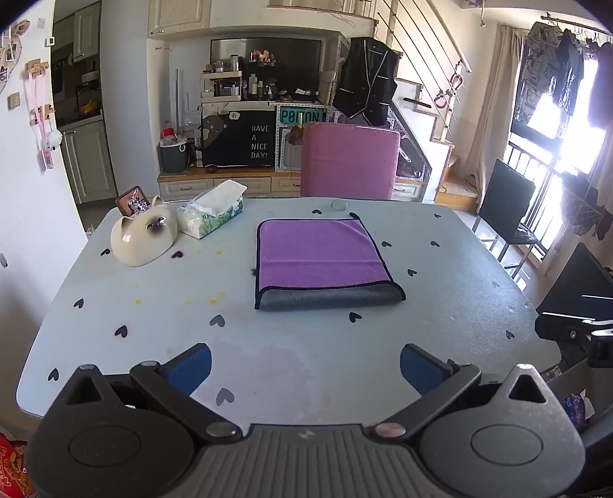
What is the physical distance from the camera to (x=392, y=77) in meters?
1.698

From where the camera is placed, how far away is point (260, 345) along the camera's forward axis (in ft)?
1.531

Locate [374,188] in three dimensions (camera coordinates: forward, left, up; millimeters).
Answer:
(2171, -556, 729)

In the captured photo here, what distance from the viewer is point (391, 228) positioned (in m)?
0.785

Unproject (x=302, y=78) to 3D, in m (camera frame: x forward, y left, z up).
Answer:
(2.055, 0.024, 1.752)

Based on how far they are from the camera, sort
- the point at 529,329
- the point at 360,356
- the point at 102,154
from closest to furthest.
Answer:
the point at 360,356
the point at 529,329
the point at 102,154

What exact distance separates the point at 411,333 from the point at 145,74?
7.674 ft

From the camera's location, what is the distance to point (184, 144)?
204.8cm

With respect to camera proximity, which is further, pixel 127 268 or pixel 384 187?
pixel 384 187

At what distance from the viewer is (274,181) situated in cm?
228.3

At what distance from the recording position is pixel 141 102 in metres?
1.613

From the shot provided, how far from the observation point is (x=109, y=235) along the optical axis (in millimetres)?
659

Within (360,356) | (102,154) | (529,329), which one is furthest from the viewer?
(102,154)

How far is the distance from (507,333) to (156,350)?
0.711m

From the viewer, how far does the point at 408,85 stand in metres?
1.782

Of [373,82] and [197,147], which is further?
[197,147]

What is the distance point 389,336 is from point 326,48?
2497mm

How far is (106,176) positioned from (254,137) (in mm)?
1380

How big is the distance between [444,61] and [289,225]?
2229 mm

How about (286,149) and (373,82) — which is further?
(286,149)

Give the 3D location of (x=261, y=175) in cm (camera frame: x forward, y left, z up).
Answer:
(223.5, 36.4, 85.3)

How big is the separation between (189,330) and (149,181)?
218.2cm

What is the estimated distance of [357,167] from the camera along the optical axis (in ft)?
6.664
